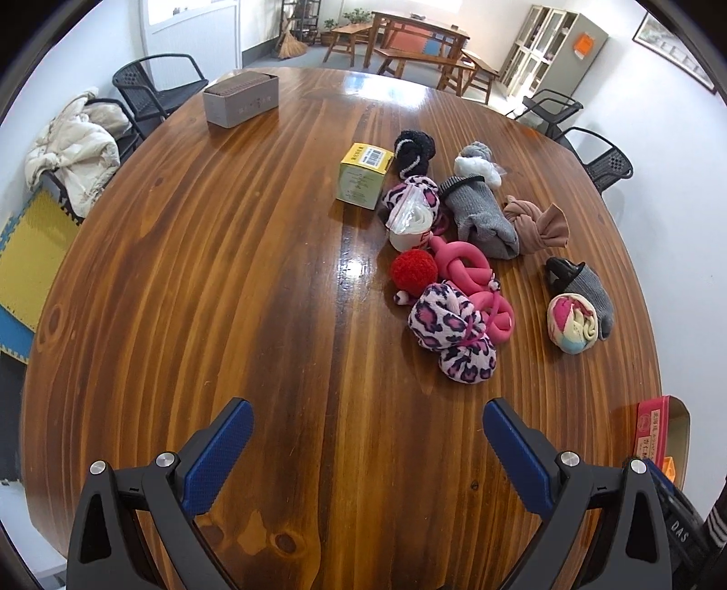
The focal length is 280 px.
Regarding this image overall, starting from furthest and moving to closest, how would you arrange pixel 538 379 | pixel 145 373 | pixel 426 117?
pixel 426 117, pixel 538 379, pixel 145 373

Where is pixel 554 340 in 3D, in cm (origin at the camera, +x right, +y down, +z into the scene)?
(19.8, 2.3, 25.1)

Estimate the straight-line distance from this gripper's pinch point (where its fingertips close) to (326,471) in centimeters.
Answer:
10.0

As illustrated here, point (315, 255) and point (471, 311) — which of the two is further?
point (315, 255)

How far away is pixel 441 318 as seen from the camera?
19.7 cm

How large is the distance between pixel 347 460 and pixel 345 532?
61mm

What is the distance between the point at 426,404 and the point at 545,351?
0.16 m

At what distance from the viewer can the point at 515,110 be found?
7.337ft

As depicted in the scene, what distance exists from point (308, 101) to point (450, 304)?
0.44 metres

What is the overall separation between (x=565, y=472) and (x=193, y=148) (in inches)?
18.92

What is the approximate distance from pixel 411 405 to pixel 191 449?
0.573 feet

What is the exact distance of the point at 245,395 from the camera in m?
0.19

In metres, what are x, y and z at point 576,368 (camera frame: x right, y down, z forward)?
(0.247, 0.059, 0.261)

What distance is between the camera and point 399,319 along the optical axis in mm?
242

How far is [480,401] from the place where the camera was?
227 millimetres

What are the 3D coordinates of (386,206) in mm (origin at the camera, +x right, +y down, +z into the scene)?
(19, -117, 273)

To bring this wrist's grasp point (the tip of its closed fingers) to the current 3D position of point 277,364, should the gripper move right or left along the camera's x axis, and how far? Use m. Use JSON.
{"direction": "left", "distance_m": 0.071}

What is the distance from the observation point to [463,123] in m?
0.43

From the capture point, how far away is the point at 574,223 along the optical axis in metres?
0.38

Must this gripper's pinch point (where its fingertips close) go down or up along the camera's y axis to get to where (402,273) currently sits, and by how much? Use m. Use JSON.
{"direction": "up", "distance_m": 0.072}

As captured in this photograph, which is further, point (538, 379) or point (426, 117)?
point (426, 117)

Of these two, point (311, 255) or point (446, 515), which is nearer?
point (446, 515)

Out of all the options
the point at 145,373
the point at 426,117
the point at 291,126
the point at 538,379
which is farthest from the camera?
the point at 426,117

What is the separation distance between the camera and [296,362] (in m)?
0.21

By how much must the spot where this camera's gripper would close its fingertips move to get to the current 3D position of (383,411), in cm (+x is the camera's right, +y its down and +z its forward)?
(1.2, 3.8, 7.9)

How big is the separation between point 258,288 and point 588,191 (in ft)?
2.35

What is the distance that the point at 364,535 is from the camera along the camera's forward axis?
16.8 cm
